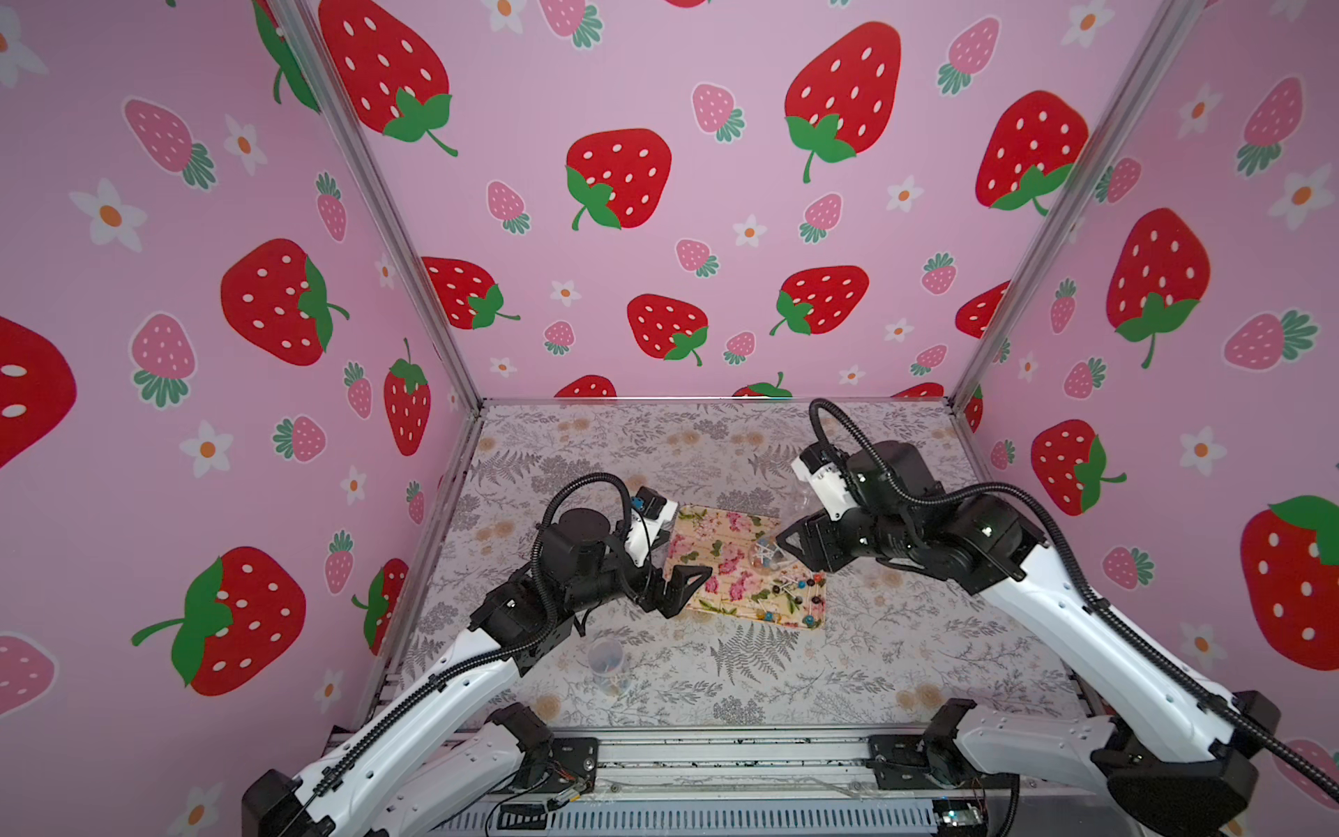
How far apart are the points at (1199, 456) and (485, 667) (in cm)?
91.3
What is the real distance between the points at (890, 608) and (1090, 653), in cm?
51.1
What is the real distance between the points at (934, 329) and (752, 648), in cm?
79.6
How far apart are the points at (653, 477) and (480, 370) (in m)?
0.491
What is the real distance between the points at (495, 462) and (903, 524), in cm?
88.3
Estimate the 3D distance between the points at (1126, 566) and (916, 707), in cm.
39.3
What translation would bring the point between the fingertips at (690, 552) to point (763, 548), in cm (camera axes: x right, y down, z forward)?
10.8, 0.2, 3.7
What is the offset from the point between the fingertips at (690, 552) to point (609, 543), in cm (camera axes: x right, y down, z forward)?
-8.8, -4.2, -16.2
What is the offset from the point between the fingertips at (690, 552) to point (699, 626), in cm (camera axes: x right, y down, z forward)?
1.7, 16.7, 17.8
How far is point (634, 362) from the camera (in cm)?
118.4
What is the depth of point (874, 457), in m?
0.490
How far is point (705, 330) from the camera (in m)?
1.133
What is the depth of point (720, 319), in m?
1.106
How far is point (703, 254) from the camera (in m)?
0.994
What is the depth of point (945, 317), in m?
1.104
